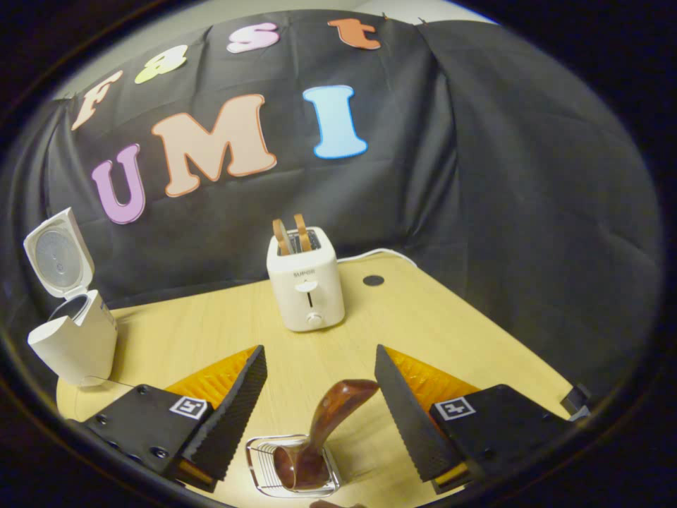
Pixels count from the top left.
From the viewpoint of this photo, the point at x=205, y=290 is 29.4 in away.
From the viewpoint of this photo, the point at x=483, y=331 is 13.7 in away.
From the viewpoint of this photo, the point at x=280, y=339 is 16.4 in away.
From the viewpoint of this photo, the point at x=393, y=333 is 15.8 in away.
From the viewpoint of this photo, the point at x=406, y=190 is 29.3 in away.
From the viewpoint of this photo, the point at x=244, y=308 is 20.8 in away.
The distance between the camera and the point at x=333, y=318 comes out to 17.0 in.
